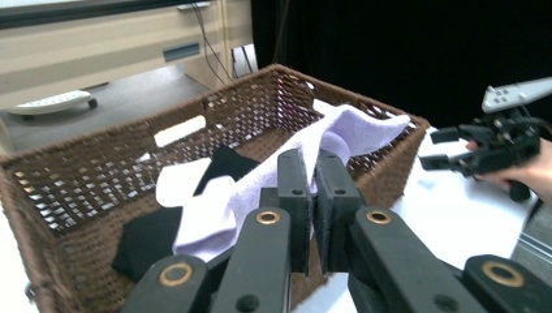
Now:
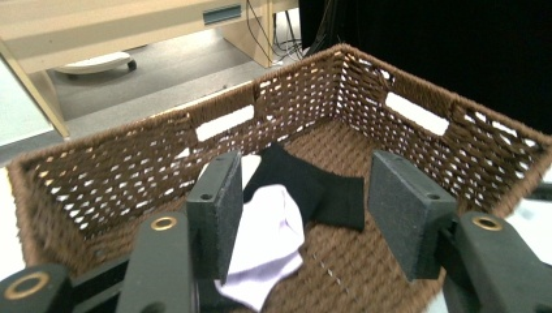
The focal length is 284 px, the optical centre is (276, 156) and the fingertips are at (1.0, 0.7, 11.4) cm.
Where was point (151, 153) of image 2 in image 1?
[115, 156]
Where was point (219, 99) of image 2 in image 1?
[173, 110]
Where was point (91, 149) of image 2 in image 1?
[62, 151]
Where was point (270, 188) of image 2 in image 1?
[218, 179]
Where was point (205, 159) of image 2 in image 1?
[163, 162]
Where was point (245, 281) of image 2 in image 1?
[200, 251]
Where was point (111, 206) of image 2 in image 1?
[78, 207]
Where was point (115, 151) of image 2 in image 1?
[83, 154]
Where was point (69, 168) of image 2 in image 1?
[42, 169]
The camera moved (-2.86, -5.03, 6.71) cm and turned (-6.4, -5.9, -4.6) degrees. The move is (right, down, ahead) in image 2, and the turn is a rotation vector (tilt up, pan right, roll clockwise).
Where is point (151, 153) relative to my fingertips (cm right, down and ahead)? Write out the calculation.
In image 1: (115, 156)
Lens distortion: small
Without the rotation = (115, 156) rotated by (6.4, 5.9, 4.6) degrees = (152, 114)
Disparity in y = 114 - 153 = -39 px
Pixels from centre = 114 - 156 = -42 px
Depth = (focal length · move down - pixels from centre · move ahead) / disparity = (284 · (-5.03) - (-42) · 6.71) / (-39) = (-1428.52 - (-281.82)) / (-39) = -1146.7 / (-39) = 29.4 cm
Right of the camera = (x - centre x) · depth / focal length = (151 - 276) · 29.4 / 284 = -12.9 cm
Down from the camera = (y - centre y) · depth / focal length = (153 - 156) · 29.4 / 284 = -0.3 cm
From the fingertips = (right, down, depth) - fingertips = (-12.9, -0.3, 29.4) - (1.0, 0.7, 11.4) = (-13.9, -1.0, 18.0) cm
Between the fingers? no
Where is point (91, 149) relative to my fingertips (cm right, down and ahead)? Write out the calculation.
In image 1: (62, 151)
Lens distortion: small
Without the rotation = (62, 151) rotated by (6.4, 5.9, 4.6) degrees = (105, 105)
Disparity in y = 105 - 149 = -44 px
Pixels from centre = 105 - 156 = -51 px
Depth = (focal length · move down - pixels from centre · move ahead) / disparity = (284 · (-5.03) - (-51) · 6.71) / (-44) = (-1428.52 - (-342.21)) / (-44) = -1086.31 / (-44) = 24.7 cm
Right of the camera ≈ -16.2 cm
Down from the camera ≈ -0.7 cm
From the fingertips = (right, down, depth) - fingertips = (-16.2, -0.7, 24.7) - (1.0, 0.7, 11.4) = (-17.2, -1.4, 13.3) cm
Between the fingers? no
